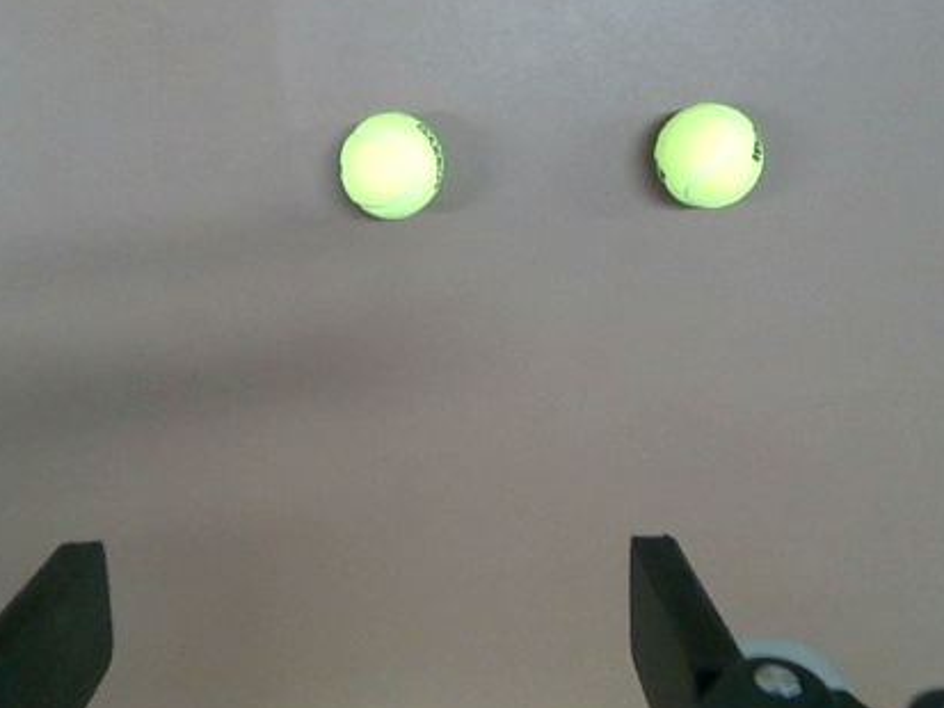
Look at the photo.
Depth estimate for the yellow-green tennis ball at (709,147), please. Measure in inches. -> 21.6 in
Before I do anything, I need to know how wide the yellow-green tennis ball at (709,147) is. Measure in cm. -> 6.6 cm
